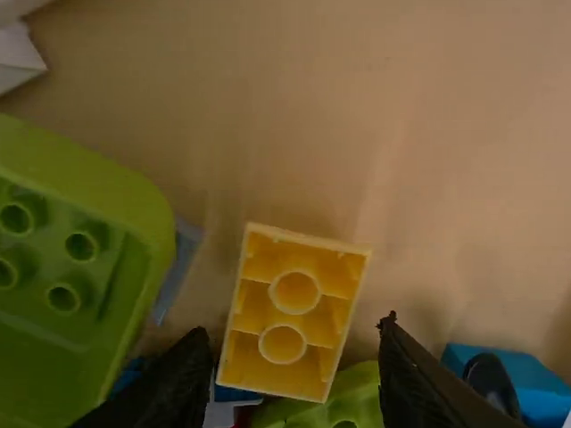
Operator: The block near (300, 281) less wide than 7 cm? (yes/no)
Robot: yes
